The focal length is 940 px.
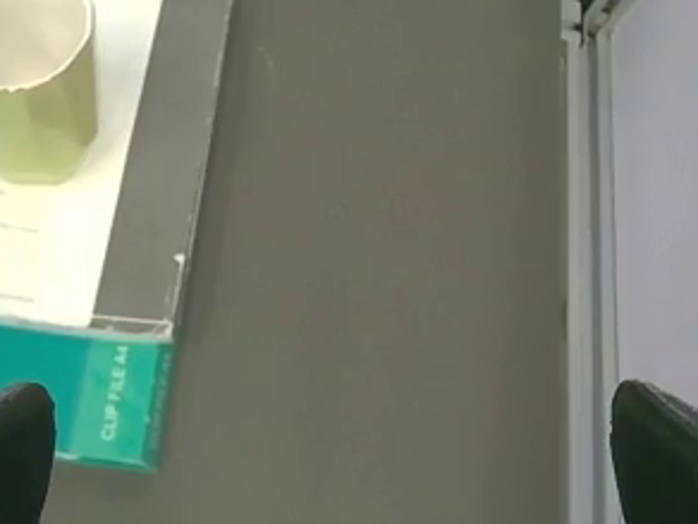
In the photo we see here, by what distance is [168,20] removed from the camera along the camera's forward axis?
1.935 feet

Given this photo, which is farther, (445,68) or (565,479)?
(445,68)

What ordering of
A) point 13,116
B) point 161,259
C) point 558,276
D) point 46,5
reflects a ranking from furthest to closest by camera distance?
point 558,276 → point 161,259 → point 46,5 → point 13,116

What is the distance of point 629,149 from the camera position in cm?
66.1

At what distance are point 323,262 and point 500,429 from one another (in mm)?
146

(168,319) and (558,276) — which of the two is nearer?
(168,319)

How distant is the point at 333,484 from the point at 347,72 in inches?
10.80

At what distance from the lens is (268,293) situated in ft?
1.826

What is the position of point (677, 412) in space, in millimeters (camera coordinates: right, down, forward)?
(45, 20, 126)

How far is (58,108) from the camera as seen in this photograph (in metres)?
0.463

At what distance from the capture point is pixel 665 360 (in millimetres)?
564

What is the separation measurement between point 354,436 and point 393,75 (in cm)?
25.1

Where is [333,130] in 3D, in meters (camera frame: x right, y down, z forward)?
(-0.010, -0.085, 0.611)

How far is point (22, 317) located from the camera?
49.9 cm

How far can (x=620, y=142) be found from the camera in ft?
2.228

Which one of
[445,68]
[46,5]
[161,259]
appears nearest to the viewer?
[46,5]

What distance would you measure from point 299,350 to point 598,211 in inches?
9.86

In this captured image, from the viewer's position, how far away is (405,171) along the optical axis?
2.004 feet

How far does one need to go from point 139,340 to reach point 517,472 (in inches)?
9.06

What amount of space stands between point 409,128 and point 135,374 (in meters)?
0.248

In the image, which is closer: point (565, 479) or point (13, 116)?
point (13, 116)

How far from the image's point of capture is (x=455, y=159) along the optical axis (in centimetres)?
62.4

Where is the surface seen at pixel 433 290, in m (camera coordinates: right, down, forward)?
(0.053, 0.018, 0.581)
